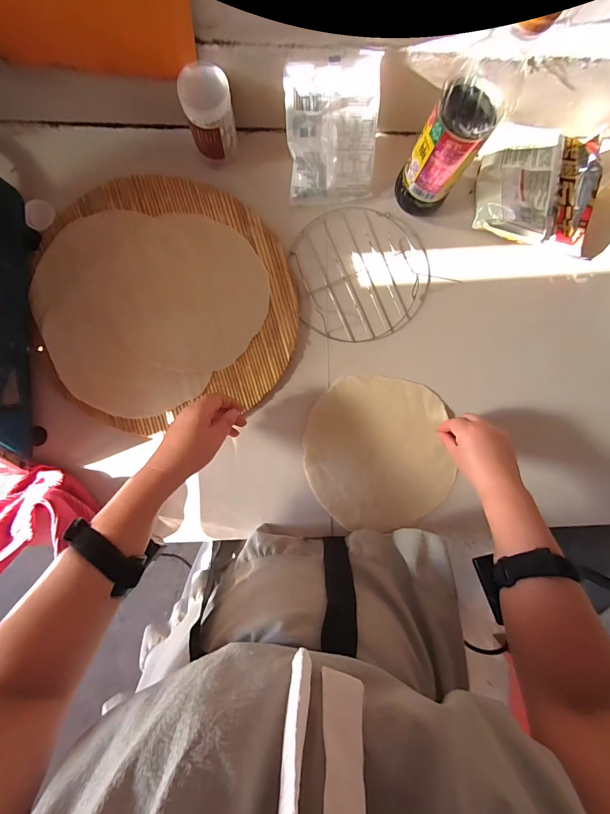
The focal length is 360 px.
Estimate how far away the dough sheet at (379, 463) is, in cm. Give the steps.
Edge pixels: (379, 376), (380, 532)
Real size ≈ 22.3 cm
Size in pixels = √((380 - 379)² + (532 - 376)²) = 156 px
Depth = focal length × real size / size in pixels = 360 × 22.3 / 156 = 51.5 cm
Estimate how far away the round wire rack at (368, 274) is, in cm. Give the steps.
Edge pixels: (291, 271), (430, 271)
Real size ≈ 19.9 cm
Size in pixels = 430 - 291 = 139 px
Depth = focal length × real size / size in pixels = 360 × 19.9 / 139 = 51.5 cm
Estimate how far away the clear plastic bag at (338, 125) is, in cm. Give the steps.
Edge pixels: (332, 60), (332, 198)
Real size ≈ 17.8 cm
Size in pixels = 198 - 60 = 138 px
Depth = focal length × real size / size in pixels = 360 × 17.8 / 138 = 46.4 cm
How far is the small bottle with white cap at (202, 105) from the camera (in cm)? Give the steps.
Edge pixels: (198, 61), (214, 161)
Real size ≈ 12.7 cm
Size in pixels = √((214 - 198)² + (161 - 61)²) = 101 px
Depth = focal length × real size / size in pixels = 360 × 12.7 / 101 = 45.3 cm
